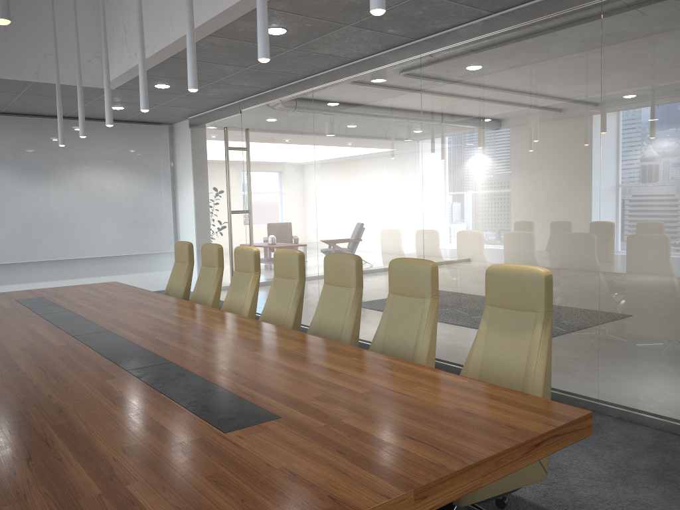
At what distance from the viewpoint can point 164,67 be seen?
708cm

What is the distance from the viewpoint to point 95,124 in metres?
10.7

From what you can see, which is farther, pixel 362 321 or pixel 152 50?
pixel 362 321

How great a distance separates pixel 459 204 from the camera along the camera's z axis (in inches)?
235

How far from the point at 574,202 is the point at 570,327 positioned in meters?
1.08

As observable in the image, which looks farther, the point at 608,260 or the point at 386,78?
the point at 386,78

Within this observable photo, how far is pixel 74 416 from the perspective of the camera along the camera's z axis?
101 inches

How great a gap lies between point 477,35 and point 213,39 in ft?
8.60

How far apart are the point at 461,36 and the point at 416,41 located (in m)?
0.63

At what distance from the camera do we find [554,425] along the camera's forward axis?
232 cm

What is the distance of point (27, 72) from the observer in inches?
290

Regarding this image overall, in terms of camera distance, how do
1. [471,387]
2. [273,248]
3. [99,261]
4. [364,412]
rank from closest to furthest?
[364,412], [471,387], [273,248], [99,261]

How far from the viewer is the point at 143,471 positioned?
2004 millimetres

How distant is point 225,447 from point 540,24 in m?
4.52

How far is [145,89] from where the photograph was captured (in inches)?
195

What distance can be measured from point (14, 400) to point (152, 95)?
6.84 meters

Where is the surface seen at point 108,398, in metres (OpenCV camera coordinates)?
(-1.11, 0.68, 2.81)

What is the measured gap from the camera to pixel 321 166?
7.80m

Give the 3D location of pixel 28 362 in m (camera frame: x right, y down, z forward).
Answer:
(-1.87, 0.65, 3.53)

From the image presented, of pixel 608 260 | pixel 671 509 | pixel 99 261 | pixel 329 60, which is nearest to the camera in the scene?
pixel 671 509

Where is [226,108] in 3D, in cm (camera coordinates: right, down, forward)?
(-189, -243, 975)

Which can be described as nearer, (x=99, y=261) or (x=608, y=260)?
(x=608, y=260)

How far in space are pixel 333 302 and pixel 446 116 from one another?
97.9 inches
